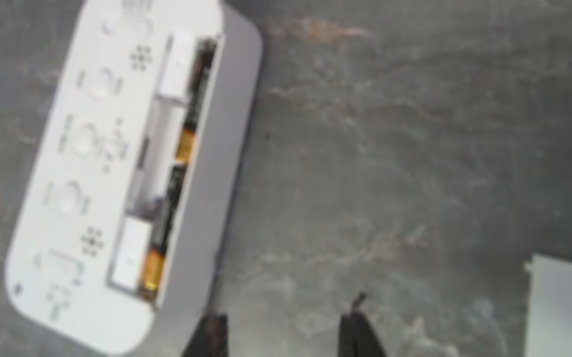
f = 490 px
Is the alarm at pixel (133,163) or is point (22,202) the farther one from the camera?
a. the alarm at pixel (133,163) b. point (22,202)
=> b.
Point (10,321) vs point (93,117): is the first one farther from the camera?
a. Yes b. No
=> a.
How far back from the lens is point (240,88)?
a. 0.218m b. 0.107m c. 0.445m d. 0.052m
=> a.
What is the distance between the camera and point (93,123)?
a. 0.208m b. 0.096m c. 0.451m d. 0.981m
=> a.
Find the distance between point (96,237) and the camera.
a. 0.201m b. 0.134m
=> a.
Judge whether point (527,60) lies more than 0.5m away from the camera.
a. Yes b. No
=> b.
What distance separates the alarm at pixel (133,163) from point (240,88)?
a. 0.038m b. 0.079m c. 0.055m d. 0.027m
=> c.
